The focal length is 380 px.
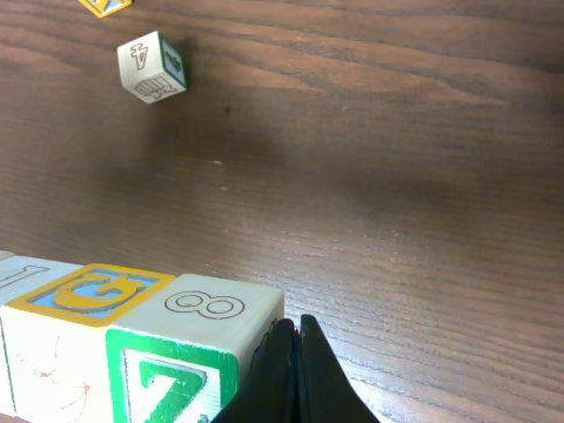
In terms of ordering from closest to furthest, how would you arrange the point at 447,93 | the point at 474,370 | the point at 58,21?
1. the point at 474,370
2. the point at 447,93
3. the point at 58,21

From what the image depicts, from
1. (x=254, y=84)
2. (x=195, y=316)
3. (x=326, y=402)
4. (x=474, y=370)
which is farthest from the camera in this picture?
(x=254, y=84)

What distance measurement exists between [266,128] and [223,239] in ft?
0.239

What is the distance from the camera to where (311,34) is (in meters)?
0.237

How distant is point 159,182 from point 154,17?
124 millimetres

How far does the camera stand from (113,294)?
98mm

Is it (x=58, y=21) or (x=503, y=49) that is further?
(x=58, y=21)

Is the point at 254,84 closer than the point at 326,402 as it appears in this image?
No

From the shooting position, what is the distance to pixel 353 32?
0.230 metres

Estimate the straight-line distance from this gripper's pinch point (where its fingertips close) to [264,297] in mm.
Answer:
14

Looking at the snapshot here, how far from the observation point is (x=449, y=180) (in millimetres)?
203

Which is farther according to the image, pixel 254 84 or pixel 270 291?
pixel 254 84

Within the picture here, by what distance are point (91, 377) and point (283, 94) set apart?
192 mm

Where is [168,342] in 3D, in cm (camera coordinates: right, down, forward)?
(-2.3, 2.7, 7.8)

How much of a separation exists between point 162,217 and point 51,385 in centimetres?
16.4

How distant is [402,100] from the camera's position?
0.709ft

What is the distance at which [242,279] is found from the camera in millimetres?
226

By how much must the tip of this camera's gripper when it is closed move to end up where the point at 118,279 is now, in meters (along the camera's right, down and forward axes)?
(-0.047, -0.015, 0.013)

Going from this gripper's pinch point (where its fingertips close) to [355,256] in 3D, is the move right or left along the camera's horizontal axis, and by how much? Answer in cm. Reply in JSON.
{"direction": "right", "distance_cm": 4.0}

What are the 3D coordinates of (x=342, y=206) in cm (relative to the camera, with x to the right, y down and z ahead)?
(3.4, -0.3, 21.6)

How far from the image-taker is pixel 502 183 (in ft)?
0.642

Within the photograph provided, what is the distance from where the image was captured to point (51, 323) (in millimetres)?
85

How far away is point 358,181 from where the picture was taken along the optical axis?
0.709 feet

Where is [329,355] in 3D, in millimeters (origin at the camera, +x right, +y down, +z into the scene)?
(9, 27, 73)

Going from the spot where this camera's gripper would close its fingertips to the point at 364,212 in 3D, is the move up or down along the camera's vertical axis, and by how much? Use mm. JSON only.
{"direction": "up", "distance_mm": 34}

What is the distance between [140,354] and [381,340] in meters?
0.151

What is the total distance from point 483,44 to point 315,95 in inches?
3.81
